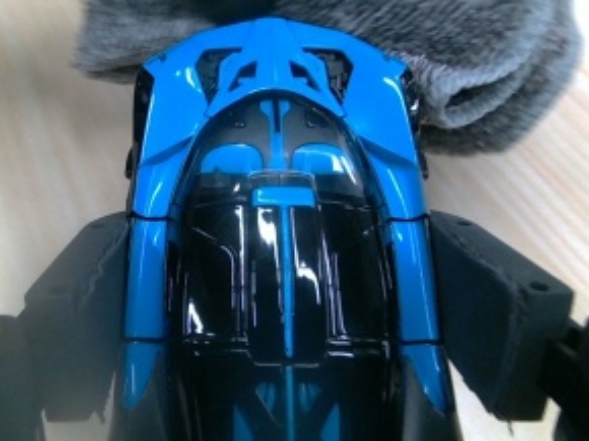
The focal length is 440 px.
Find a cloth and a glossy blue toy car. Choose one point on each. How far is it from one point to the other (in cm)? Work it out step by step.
Cloth: pixel (476, 25), depth ≈ 11.3 cm
Glossy blue toy car: pixel (285, 354), depth ≈ 7.3 cm
Offset across the image ≈ 9.0 cm
Depth offset = 11.3 - 7.3 = 4.0 cm
Straight-line distance = √(offset across the image² + depth offset²) = √(9.0² + 4.0²) = 9.8 cm
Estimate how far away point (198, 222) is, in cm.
8.1
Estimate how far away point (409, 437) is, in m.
0.07
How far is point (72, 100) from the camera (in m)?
0.20
